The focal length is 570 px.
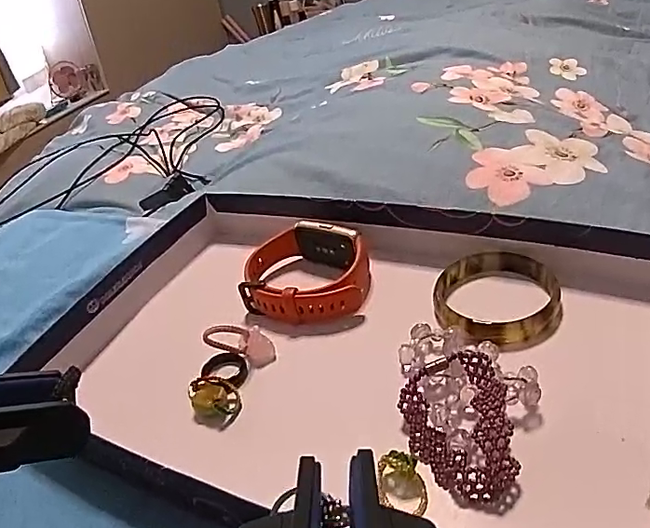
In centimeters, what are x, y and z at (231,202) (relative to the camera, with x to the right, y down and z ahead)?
(-6.0, -4.0, 36.4)

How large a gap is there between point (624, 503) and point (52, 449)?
19.0cm

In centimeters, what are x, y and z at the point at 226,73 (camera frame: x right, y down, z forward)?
(-21.5, -42.6, 120.9)

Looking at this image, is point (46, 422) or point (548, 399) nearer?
point (46, 422)

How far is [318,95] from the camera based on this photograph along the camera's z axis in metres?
0.898

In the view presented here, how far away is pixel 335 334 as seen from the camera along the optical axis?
0.273m

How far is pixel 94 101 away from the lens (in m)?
2.325

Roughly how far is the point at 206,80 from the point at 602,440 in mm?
1170

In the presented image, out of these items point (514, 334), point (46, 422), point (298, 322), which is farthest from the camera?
point (298, 322)

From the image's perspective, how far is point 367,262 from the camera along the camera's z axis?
29.8 centimetres

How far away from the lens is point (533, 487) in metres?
0.182

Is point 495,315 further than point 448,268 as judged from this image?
No

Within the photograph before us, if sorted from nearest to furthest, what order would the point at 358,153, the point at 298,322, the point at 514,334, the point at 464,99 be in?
1. the point at 514,334
2. the point at 298,322
3. the point at 358,153
4. the point at 464,99

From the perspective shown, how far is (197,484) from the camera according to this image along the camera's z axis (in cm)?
17.7

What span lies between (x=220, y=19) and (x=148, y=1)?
477mm

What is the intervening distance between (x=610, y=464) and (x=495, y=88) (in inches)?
23.28

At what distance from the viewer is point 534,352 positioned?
0.237 m

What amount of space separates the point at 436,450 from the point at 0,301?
33.7 cm

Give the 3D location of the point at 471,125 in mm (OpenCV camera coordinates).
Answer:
(151, -146, 570)

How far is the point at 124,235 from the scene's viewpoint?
419 millimetres

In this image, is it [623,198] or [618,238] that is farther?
[623,198]

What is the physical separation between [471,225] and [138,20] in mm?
2577

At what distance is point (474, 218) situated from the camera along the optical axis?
28.8 cm
